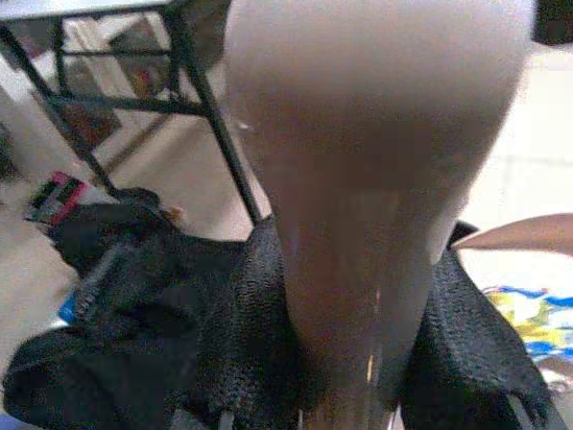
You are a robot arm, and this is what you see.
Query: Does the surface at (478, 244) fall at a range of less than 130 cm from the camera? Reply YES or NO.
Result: YES
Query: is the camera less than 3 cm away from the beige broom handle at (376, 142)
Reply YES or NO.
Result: NO
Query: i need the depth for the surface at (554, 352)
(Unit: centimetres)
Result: The camera's distance to the surface at (554, 352) comes out to 53 cm.
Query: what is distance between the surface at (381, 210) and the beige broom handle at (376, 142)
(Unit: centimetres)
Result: The actual distance between the surface at (381, 210) and the beige broom handle at (376, 142) is close to 1 cm.
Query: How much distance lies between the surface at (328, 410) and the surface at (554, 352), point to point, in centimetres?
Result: A string stretched from the surface at (328, 410) to the surface at (554, 352) would measure 58 cm.
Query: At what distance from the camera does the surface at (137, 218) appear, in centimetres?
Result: The camera's distance to the surface at (137, 218) comes out to 100 cm.
